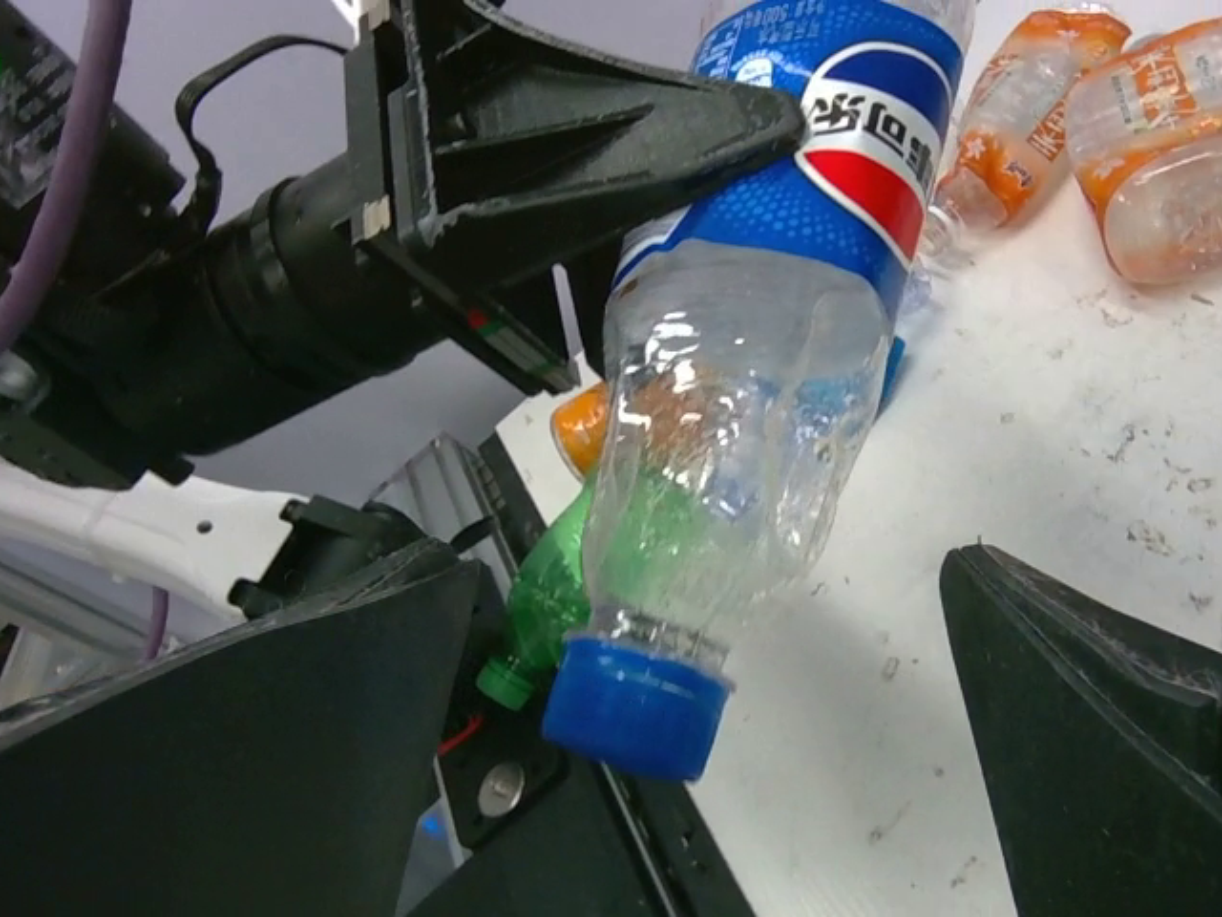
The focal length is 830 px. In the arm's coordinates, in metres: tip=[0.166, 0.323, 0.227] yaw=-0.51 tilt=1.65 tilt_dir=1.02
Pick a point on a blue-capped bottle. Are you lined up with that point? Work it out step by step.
Blue-capped bottle: pixel (758, 281)
Spot straight below the gripper: (704, 558)
Error right in the picture ≈ 0.024 m
Error up in the picture ≈ 0.043 m
Picture right, in the arm's axes = (cos(yaw), sin(yaw)) = (cos(-0.51), sin(-0.51)) = (0.873, -0.488)
Picture up, in the arm's axes = (-sin(yaw), cos(yaw)) = (0.488, 0.873)
Move = error right × picture right + error up × picture up = 0.024 × (0.873, -0.488) + 0.043 × (0.488, 0.873) = (0.042, 0.026) m
Target = tip + move = (0.166, 0.323) + (0.042, 0.026) = (0.208, 0.349) m
Length of the move = √(0.042² + 0.026²) = 0.049 m
Lined up (within 0.02 m)? 0.049 ≥ 0.02, so no
